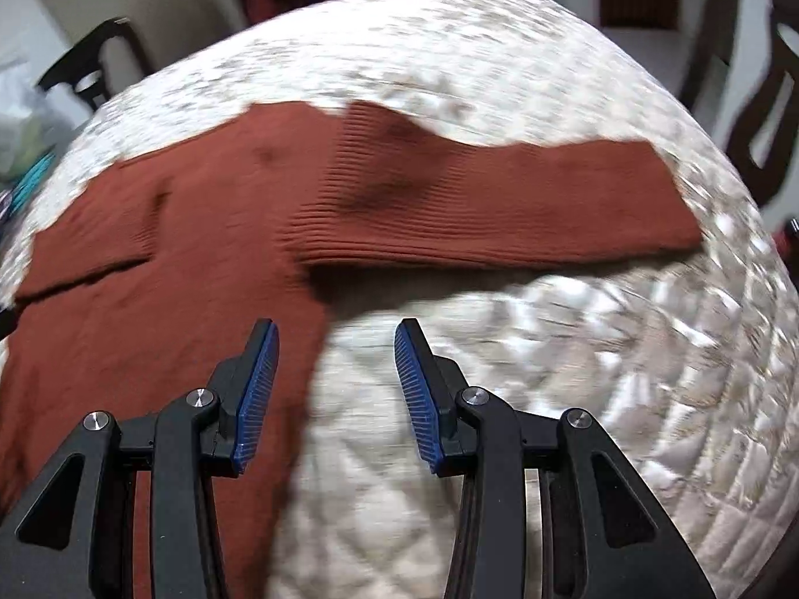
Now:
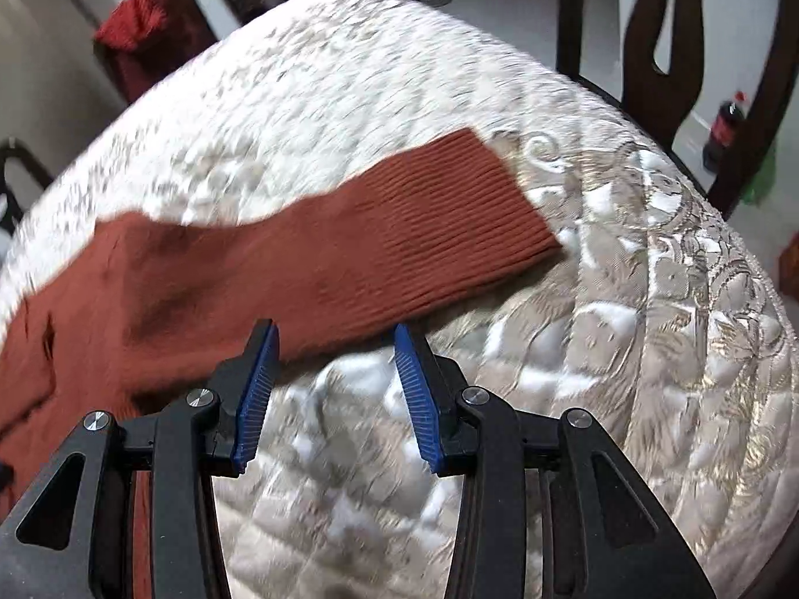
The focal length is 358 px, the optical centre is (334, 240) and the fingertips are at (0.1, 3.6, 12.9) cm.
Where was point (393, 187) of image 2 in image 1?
[597, 162]
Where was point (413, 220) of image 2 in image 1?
[613, 189]
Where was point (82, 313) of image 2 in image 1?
[224, 184]
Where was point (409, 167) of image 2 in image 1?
[609, 152]
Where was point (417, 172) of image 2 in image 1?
[615, 158]
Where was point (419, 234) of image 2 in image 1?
[619, 201]
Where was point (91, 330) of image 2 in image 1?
[240, 201]
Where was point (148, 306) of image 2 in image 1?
[366, 184]
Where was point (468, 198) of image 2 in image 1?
[650, 188]
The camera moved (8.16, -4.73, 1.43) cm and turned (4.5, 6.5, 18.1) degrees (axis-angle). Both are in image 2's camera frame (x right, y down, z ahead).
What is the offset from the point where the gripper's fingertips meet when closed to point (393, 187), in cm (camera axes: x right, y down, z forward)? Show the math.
Match in image 1: (597, 162)
Lens distortion: too large to triangulate
Depth ≈ 15.7 cm
Right of the camera = (x - centre x) * depth / focal length = (393 - 334) * 15.7 / 358 = 2.6 cm
Down from the camera = (y - centre y) * depth / focal length = (187 - 240) * 15.7 / 358 = -2.3 cm
From the fingertips = (right, down, depth) - fingertips = (2.6, -2.3, 15.7) - (0.1, 3.6, 12.9) = (2.5, -5.9, 2.8) cm
If I closed now, would that point be between the fingertips? no
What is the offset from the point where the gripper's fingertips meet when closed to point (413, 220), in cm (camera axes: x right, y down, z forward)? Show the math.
Match in image 1: (613, 189)
Lens distortion: too large to triangulate
Depth ≈ 14.4 cm
Right of the camera = (x - centre x) * depth / focal length = (413 - 334) * 14.4 / 358 = 3.2 cm
Down from the camera = (y - centre y) * depth / focal length = (220 - 240) * 14.4 / 358 = -0.8 cm
From the fingertips = (right, down, depth) - fingertips = (3.2, -0.8, 14.4) - (0.1, 3.6, 12.9) = (3.1, -4.4, 1.5) cm
If I closed now, would that point be between the fingertips? no
